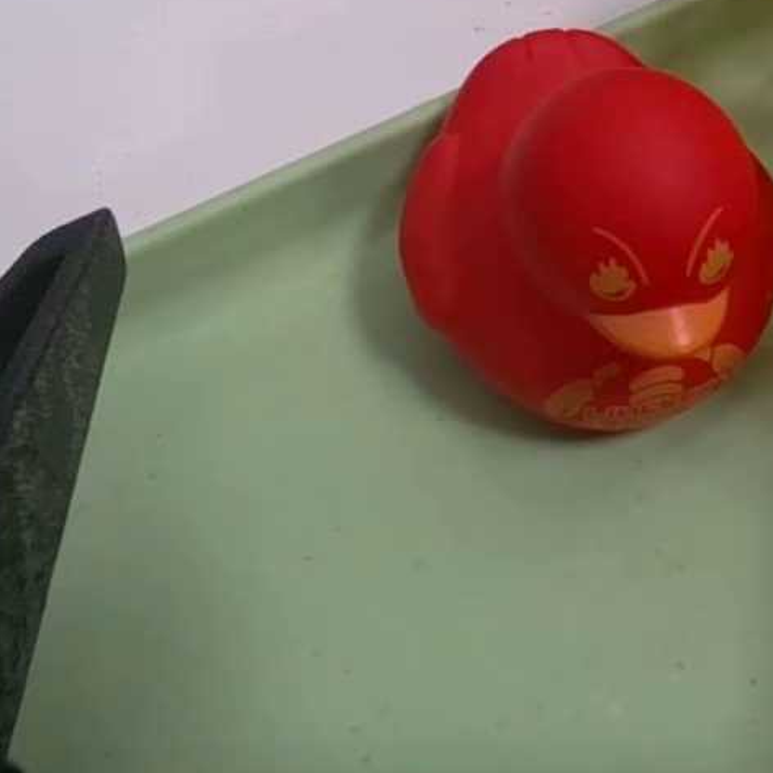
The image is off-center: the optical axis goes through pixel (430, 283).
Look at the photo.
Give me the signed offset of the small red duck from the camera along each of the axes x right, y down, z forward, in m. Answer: (0.016, -0.006, 0.101)
